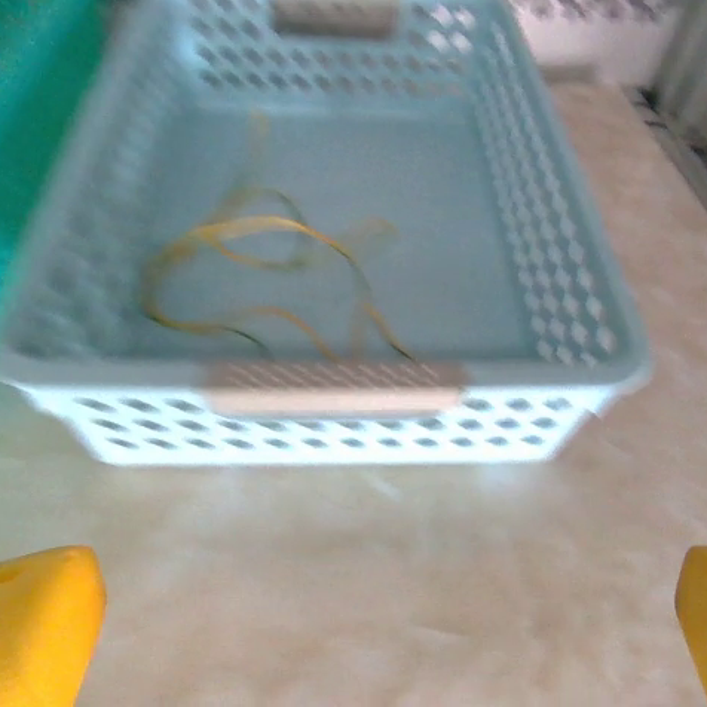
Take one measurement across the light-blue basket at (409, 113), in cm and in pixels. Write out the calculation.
Real size ≈ 21.0 cm
Edges: (33, 228), (600, 228)
Size in the image = 600 - 33 = 567 px
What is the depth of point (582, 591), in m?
0.226
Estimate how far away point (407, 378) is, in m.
0.177
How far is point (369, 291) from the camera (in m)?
0.305
